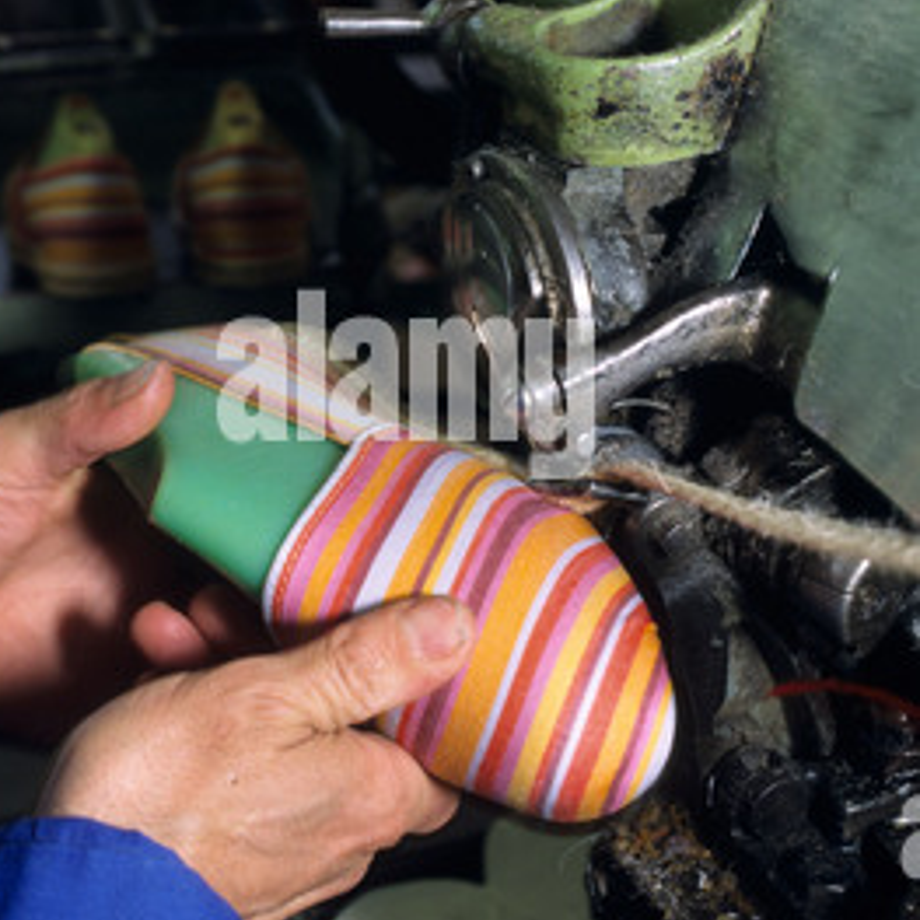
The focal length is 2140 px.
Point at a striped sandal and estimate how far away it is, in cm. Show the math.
Location: (393, 543)
Edges: (120, 341), (659, 767)
Size in pixels = sqrt((659 - 120)^2 + (767 - 341)^2) = 687 px
Real size ≈ 21.5 cm
Distance = focal length * real size / size in pixels = 2140 * 21.5 / 687 = 67.0 cm
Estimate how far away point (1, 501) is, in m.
0.807
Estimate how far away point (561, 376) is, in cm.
64.7
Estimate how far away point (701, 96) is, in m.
0.657
